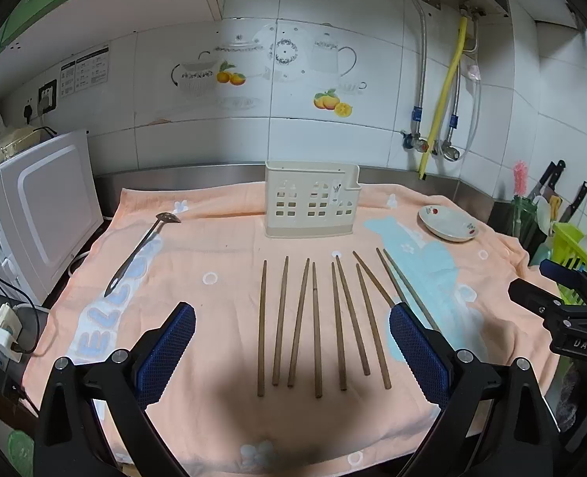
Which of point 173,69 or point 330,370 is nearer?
point 330,370

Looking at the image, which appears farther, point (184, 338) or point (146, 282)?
point (146, 282)

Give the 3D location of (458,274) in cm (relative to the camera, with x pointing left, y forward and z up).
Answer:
(-33.9, 40.8, -7.5)

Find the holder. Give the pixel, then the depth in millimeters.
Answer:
(312, 204), 459 millimeters

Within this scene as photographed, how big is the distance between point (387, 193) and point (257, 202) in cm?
35.5

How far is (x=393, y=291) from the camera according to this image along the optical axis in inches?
14.56

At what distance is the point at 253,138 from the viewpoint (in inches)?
20.55

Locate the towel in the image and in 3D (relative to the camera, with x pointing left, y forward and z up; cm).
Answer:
[220,253], at (13.0, 41.5, -2.7)

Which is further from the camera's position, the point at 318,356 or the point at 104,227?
the point at 104,227

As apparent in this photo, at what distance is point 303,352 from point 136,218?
480 mm

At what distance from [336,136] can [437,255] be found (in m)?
0.371

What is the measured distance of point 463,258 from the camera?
1.502 feet

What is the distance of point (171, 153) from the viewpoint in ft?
1.626

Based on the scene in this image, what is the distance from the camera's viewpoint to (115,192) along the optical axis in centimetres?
47.9

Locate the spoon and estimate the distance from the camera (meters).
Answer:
[130, 259], 0.360 meters

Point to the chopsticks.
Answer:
(316, 328)

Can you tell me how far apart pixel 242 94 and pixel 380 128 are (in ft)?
1.166

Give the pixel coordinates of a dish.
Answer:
(449,228)

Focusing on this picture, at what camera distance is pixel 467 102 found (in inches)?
20.88

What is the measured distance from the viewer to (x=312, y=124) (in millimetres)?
528

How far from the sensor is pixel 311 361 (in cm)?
25.8

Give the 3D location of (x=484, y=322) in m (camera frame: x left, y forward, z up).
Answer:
(-0.324, 0.297, -0.143)
